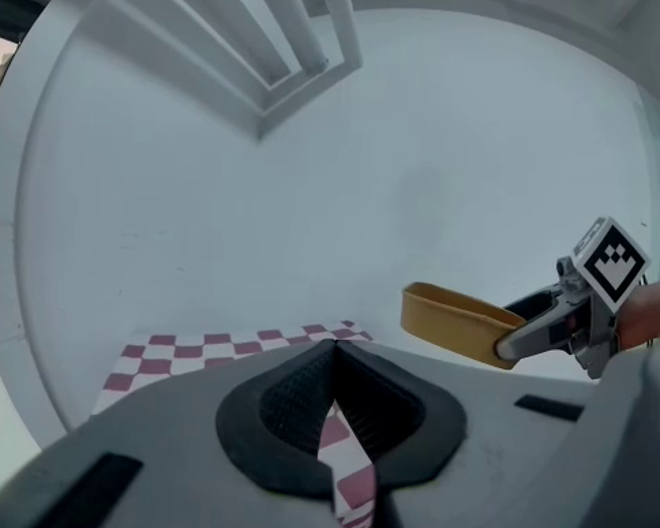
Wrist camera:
<question>Of point (239, 191) and point (441, 259), is the latter farther from the camera? Return a boolean.</question>
<answer>false</answer>
<question>Point (259, 302) from point (217, 269), distance? Reply in plain English.</question>
<answer>The direct distance between point (259, 302) and point (217, 269) works out to 29.0 cm.</answer>
<question>Estimate the camera's range to point (259, 302). Reply in plain English.</question>
<answer>The distance from the camera to point (259, 302) comes out to 105.9 cm.</answer>
<question>Find the distance between point (217, 269) and the camera. Reply in plain English.</question>
<answer>By my estimate, point (217, 269) is 87.4 cm from the camera.</answer>
<question>Point (441, 259) is how far from point (396, 179)? Reply in plain English.</question>
<answer>Measured in 3D, the distance from point (396, 179) to point (441, 259) is 38.9 cm.</answer>
<question>At what distance from the camera does point (165, 349) appear? Reply in plain English.</question>
<answer>The depth of point (165, 349) is 49.5 cm.</answer>
